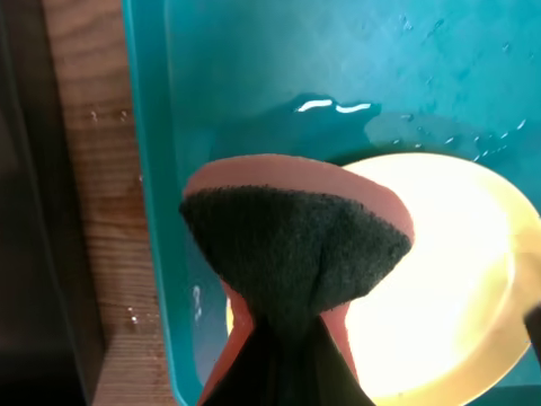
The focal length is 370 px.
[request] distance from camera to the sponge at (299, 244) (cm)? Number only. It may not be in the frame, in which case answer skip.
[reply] 8.2
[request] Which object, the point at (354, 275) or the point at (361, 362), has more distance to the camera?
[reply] point at (361, 362)
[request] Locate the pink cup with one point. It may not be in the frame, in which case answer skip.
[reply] skip
